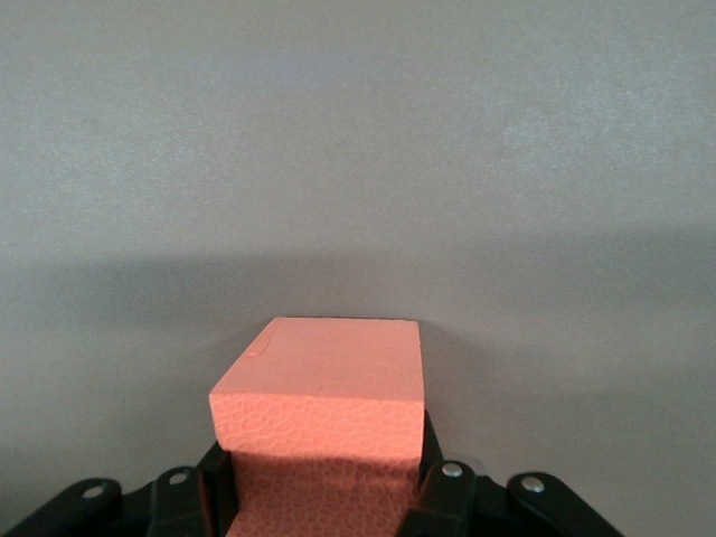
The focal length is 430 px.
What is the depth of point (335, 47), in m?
0.17
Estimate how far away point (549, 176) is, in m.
0.17
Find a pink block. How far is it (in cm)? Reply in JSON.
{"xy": [317, 408], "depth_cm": 12.0}
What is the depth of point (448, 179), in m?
0.17
